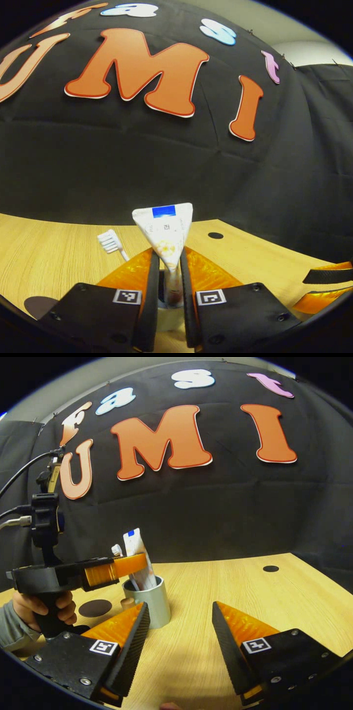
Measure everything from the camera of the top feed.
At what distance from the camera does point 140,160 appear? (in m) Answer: about 0.422 m
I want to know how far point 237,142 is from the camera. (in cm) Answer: about 56.8 cm
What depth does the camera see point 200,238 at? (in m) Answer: about 0.440 m
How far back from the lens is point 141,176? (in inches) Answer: about 17.2 in
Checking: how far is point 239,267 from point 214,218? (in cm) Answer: about 35.0 cm
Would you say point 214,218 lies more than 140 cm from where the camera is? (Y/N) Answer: N
